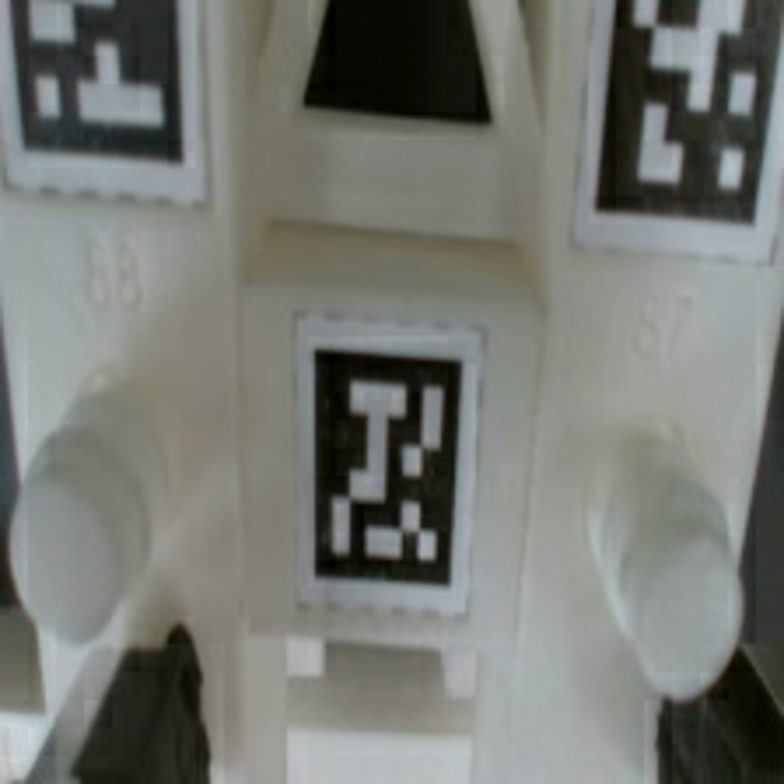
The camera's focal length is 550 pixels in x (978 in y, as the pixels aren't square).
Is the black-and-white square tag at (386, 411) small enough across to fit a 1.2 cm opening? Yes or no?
no
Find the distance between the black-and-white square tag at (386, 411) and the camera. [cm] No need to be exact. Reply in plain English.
In camera coordinates, the black-and-white square tag at (386, 411) has a depth of 8 cm.
